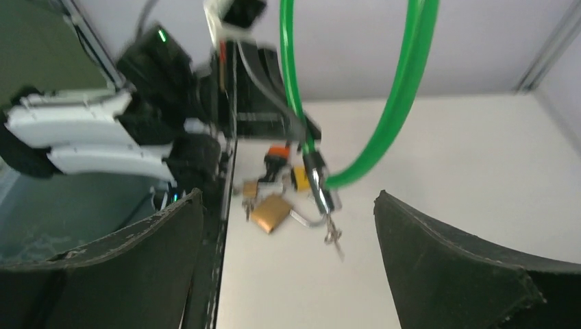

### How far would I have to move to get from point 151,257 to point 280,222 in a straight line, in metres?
0.445 meters

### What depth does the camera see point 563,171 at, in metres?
0.567 meters

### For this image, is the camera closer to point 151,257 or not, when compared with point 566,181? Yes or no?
yes

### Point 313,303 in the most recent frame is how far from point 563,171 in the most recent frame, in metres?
0.544 meters

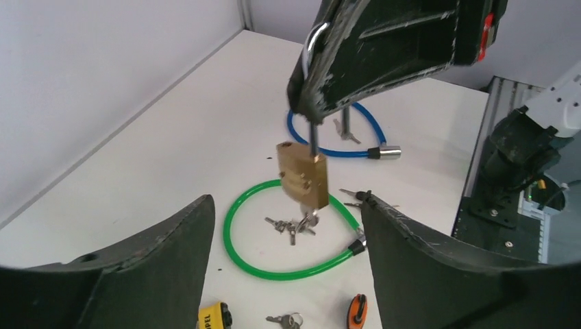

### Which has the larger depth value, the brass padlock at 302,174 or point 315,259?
point 315,259

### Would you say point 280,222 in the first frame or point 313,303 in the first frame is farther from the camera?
point 280,222 in the first frame

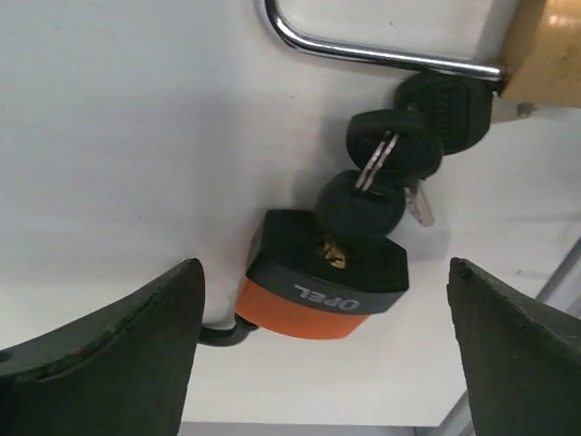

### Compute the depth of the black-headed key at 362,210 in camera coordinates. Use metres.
0.120 meters

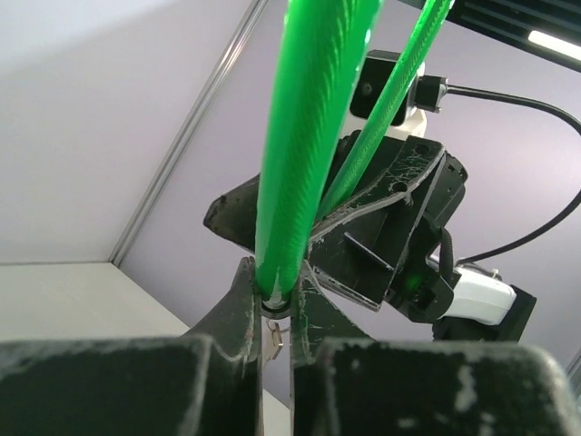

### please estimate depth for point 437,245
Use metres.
0.337 meters

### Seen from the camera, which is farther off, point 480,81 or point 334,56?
point 480,81

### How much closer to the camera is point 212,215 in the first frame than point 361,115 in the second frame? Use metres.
0.116 meters

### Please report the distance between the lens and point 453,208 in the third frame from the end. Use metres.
0.508 meters

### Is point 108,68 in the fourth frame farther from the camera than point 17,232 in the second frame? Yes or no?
yes

